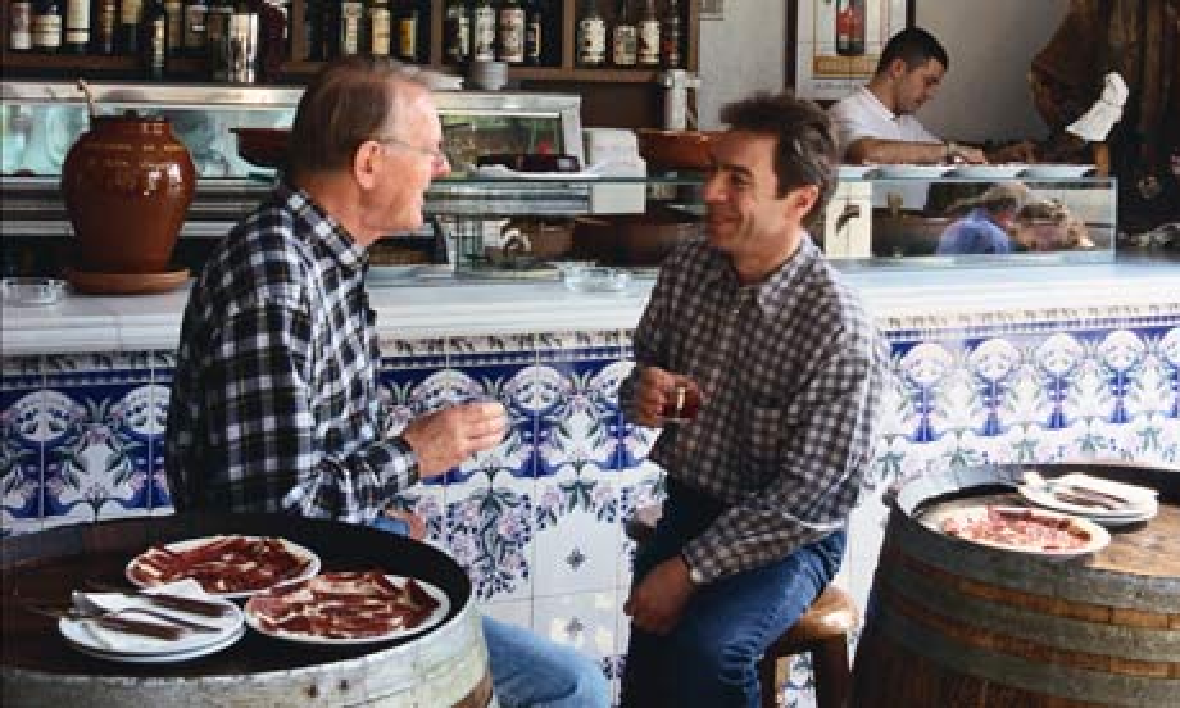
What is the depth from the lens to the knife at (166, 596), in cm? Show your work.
Edges: (75, 596), (237, 607)
Real size across the view ≈ 19.5 cm
Size in the image = √((237 - 75)² + (607 - 596)²) = 162 px
Focal length ≈ 1660 px
Depth = focal length × real size / size in the image = 1660 × 19.5 / 162 = 199.8 cm
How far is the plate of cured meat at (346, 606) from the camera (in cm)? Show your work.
Edges: (243, 606), (449, 606)
Real size across the view ≈ 25.2 cm
Size in the image = 449 - 243 = 206 px
Depth = focal length × real size / size in the image = 1660 × 25.2 / 206 = 203.1 cm
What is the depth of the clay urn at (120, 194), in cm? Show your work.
Edges: (129, 113), (129, 273)
Real size across the view ≈ 30.7 cm
Size in the image = 273 - 113 = 160 px
Depth = focal length × real size / size in the image = 1660 × 30.7 / 160 = 318.5 cm
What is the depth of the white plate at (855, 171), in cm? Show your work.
Edges: (839, 168), (877, 170)
Real size across the view ≈ 9.0 cm
Size in the image = √((877 - 839)² + (170 - 168)²) = 38 px
Depth = focal length × real size / size in the image = 1660 × 9.0 / 38 = 393.2 cm
